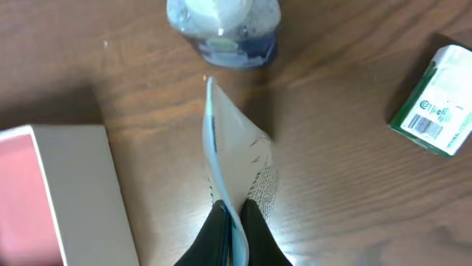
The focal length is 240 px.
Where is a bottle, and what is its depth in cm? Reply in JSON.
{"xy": [228, 26], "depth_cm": 15.0}
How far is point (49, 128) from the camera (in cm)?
20.2
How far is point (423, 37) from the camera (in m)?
0.237
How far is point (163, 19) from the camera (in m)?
0.268
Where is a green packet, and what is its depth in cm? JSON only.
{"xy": [431, 119], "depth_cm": 21.2}
